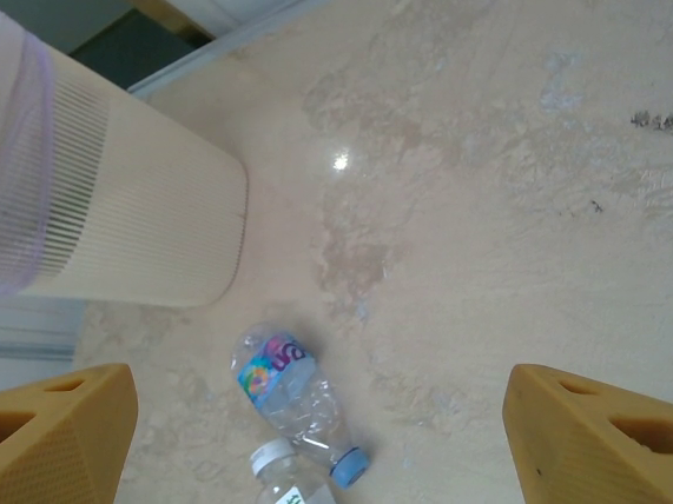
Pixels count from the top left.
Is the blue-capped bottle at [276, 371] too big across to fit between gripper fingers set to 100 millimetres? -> no
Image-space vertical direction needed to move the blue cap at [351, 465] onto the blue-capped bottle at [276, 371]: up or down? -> up
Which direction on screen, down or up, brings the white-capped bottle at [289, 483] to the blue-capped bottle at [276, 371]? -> up
